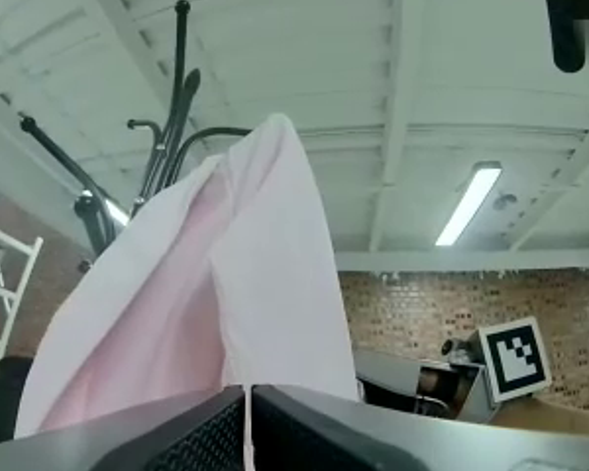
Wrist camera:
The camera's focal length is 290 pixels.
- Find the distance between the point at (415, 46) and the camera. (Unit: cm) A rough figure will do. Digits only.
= 130
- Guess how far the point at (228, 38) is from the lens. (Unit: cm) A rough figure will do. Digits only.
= 144
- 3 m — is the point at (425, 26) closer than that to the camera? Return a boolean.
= True
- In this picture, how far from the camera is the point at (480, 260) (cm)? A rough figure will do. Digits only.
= 320
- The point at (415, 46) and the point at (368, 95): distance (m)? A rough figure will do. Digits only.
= 0.52
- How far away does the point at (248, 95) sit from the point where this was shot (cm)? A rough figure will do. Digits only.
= 181
